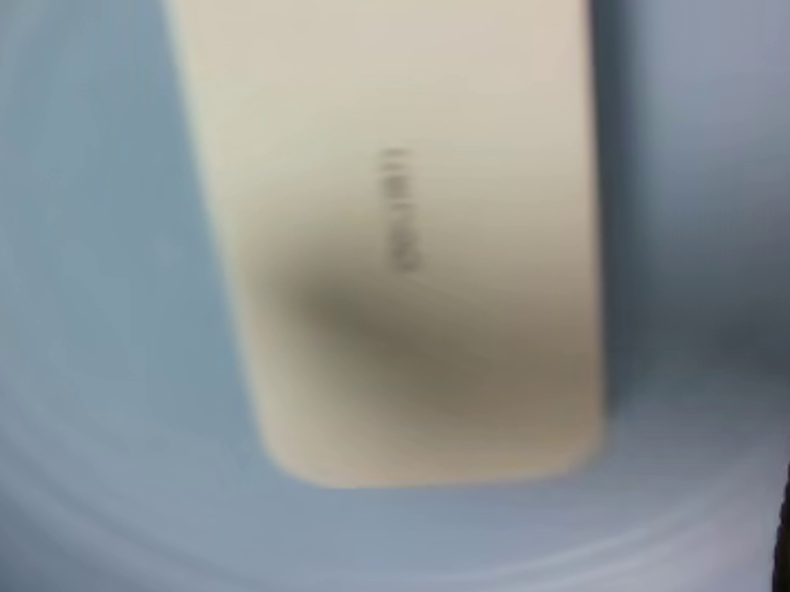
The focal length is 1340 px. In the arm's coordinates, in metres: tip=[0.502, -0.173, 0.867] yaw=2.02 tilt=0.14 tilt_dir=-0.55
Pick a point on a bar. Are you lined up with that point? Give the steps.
Bar: pixel (390, 119)
Where the gripper would land: (290, 86)
Error right in the image: about 0.015 m
Error up in the image: about -0.005 m
Image right, in the arm's axes = (cos(yaw), sin(yaw)) = (cos(2.02), sin(2.02)) = (-0.434, 0.901)
Image up, in the arm's axes = (-sin(yaw), cos(yaw)) = (-0.901, -0.434)
Move = error right * image right + error up * image up = 0.015 * (-0.434, 0.901) + (-0.005) * (-0.901, -0.434) = (-0.002, 0.016) m
Goal = tip + move = (0.502, -0.173) + (-0.002, 0.016) = (0.500, -0.157) m
Distance to move = sqrt((-0.002)^2 + 0.016^2) = 0.016 m
Lined up (within 0.02 m)? 0.016 < 0.02, so yes
